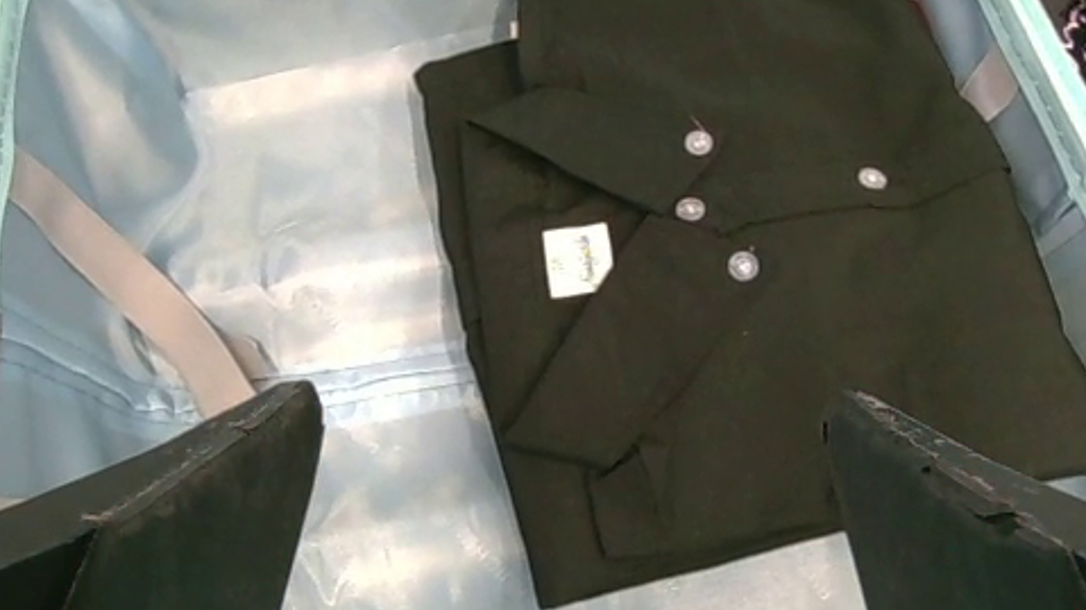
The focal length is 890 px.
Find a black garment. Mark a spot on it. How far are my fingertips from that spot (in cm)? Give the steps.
Where the fingertips would meet: pixel (574, 415), depth ≈ 14.9 cm
Black garment: pixel (656, 404), depth ≈ 34.0 cm
Ahead = object depth - fingertip depth = 34.0 - 14.9 = 19.1 cm
Right of the fingertips ≈ 2.9 cm
Down from the fingertips ≈ 2.1 cm
Total distance = √(ahead² + right² + down²) = √(19.1² + 2.9² + 2.1²) = 19.4 cm
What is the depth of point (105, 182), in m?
0.394
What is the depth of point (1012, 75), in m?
0.370
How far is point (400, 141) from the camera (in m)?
0.447
